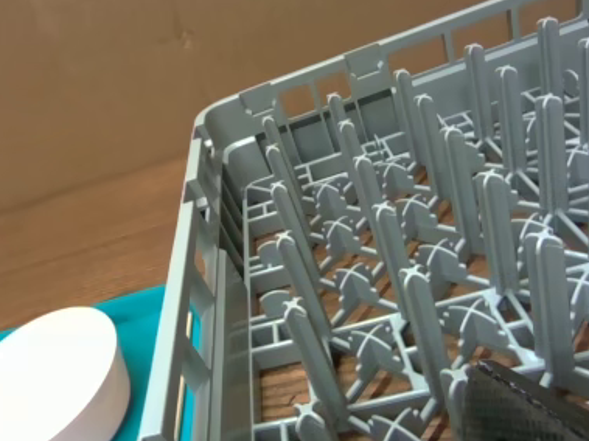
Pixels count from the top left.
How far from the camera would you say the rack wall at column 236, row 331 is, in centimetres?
I'd say 30.3 cm.
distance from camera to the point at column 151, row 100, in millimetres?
It's roughly 597 mm from the lens.
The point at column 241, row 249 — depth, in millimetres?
Approximately 395 mm.
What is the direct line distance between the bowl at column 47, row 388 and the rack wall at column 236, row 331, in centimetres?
About 12.0 cm, straight-line.
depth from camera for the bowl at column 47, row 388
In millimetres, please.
Approximately 290 mm.
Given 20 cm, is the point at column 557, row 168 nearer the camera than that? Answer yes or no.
No.
